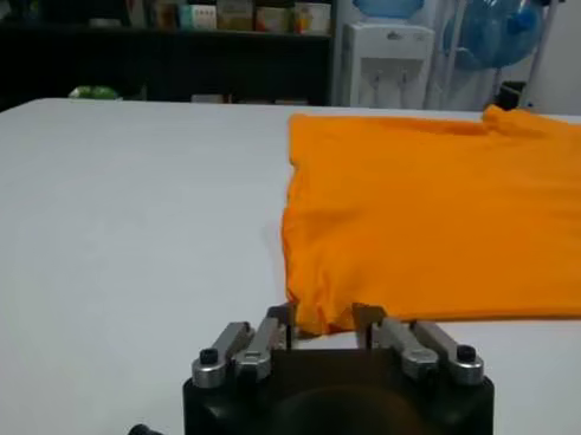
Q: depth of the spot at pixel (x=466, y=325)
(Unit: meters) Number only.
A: 0.229
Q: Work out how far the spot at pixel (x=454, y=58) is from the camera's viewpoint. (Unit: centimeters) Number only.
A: 156.7
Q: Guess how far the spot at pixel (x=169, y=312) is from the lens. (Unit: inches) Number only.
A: 9.2
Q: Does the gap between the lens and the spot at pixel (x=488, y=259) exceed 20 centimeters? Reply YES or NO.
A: YES
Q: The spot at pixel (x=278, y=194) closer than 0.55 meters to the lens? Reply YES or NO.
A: YES
